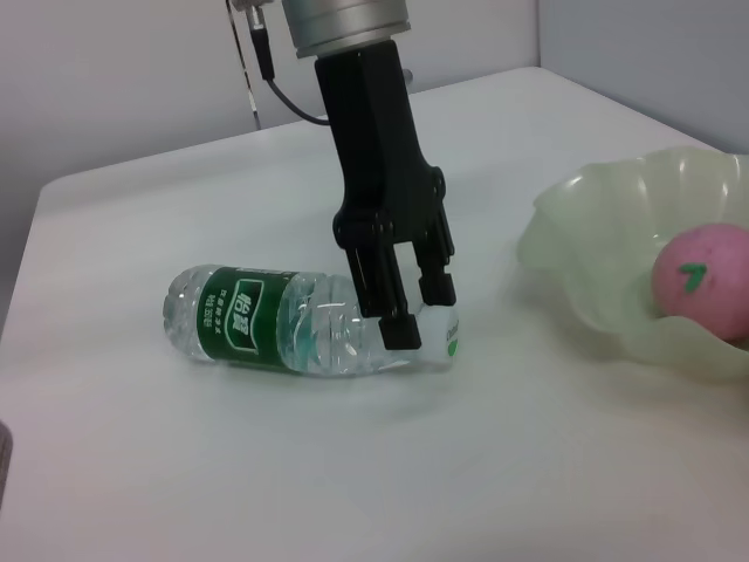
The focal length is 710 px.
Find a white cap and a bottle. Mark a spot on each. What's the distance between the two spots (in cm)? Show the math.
White cap: pixel (438, 321), depth ≈ 38.9 cm
Bottle: pixel (297, 322), depth ≈ 40.2 cm
Difference across the image ≈ 7.9 cm
Depth difference = 40.2 - 38.9 = 1.3 cm
Distance = √(difference across the image² + depth difference²) = √(7.9² + 1.3²) = 8.0 cm
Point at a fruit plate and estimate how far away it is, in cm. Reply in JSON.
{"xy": [602, 225], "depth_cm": 47.8}
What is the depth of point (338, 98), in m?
0.313
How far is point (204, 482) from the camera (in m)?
0.370
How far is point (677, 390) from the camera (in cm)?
37.9
